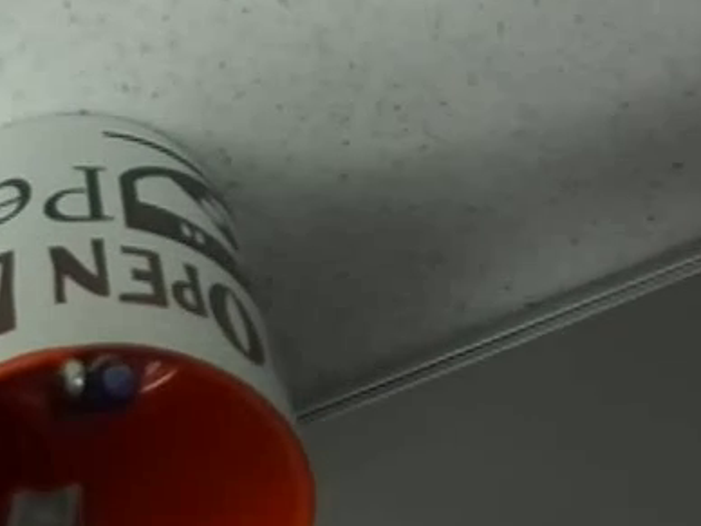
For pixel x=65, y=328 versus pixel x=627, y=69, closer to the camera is pixel x=65, y=328.
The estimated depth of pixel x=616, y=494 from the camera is 0.378 m.
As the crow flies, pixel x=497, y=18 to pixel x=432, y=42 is 0.015 m.
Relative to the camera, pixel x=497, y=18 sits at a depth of 0.317 m.
